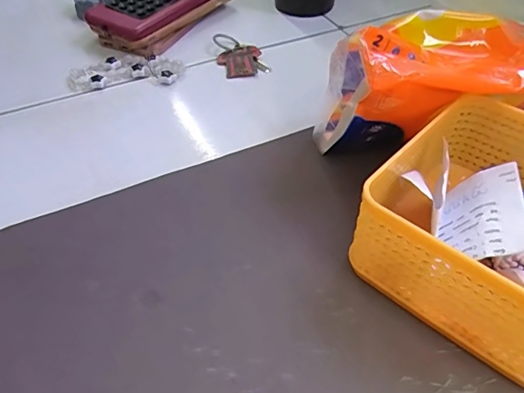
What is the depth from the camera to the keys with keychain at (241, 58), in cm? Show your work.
Opposite edges: (213, 36), (270, 71)
Real size across the view ≈ 6.8 cm
Apparent size = √((270 - 213)² + (71 - 36)²) = 67 px
Focal length ≈ 440 px
Depth = focal length · real size / apparent size = 440 · 6.8 / 67 = 44.7 cm
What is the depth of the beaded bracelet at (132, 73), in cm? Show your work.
Opposite edges: (66, 79), (185, 68)
Real size across the view ≈ 11.7 cm
Apparent size = √((185 - 66)² + (79 - 68)²) = 120 px
Depth = focal length · real size / apparent size = 440 · 11.7 / 120 = 42.9 cm
